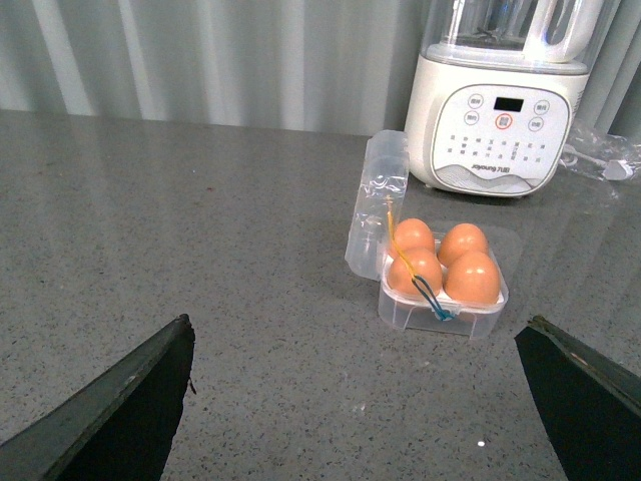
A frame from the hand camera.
In this photo, of point 125,174 and point 474,375, the more distant one is point 125,174.
The Euclidean distance from point 474,375 to point 141,157 measures 57 centimetres.
The distance from the camera to point 206,212 is 48 centimetres.
